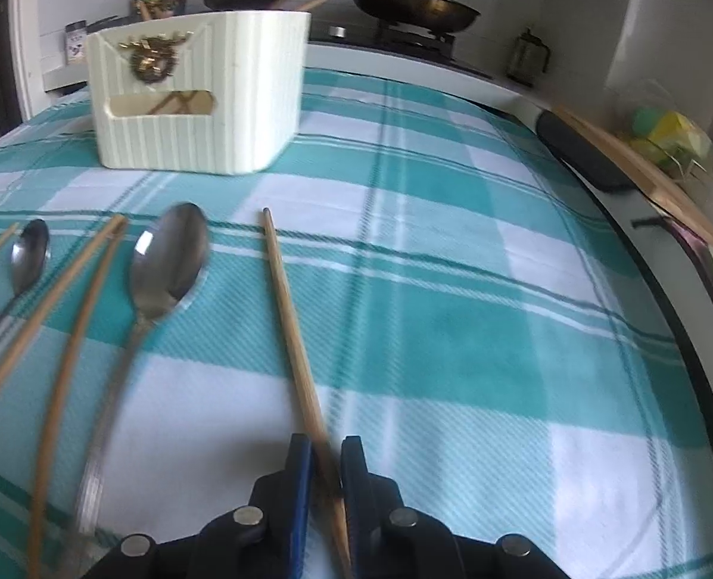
* **nearer the camera, the surface at (292,192) or the surface at (348,268):** the surface at (348,268)
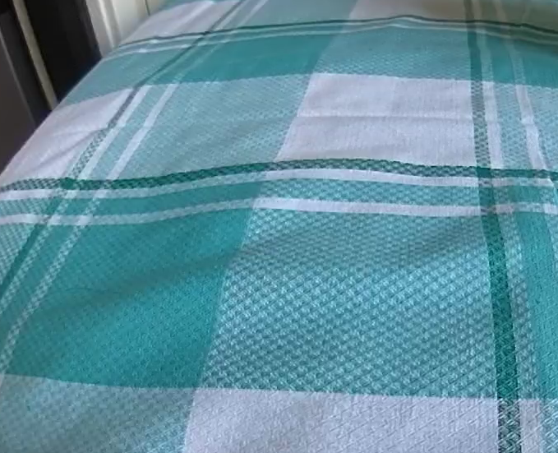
* **nearer the camera, the surface at (95,228) or the surface at (10,372):** the surface at (10,372)
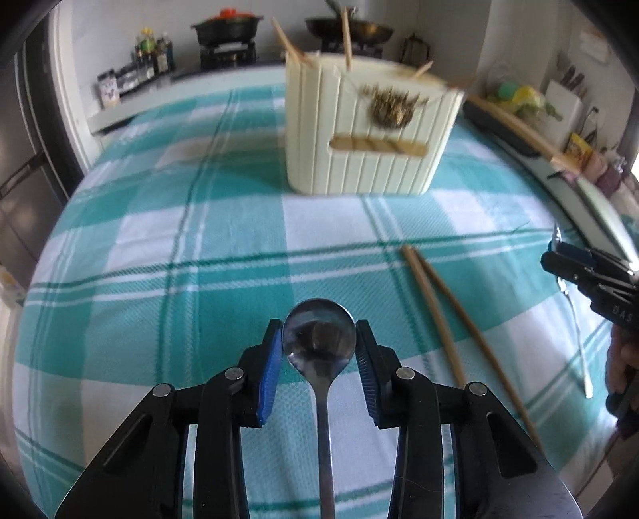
* **nearer the camera, the surface at (215,83) or the surface at (192,253):** the surface at (192,253)
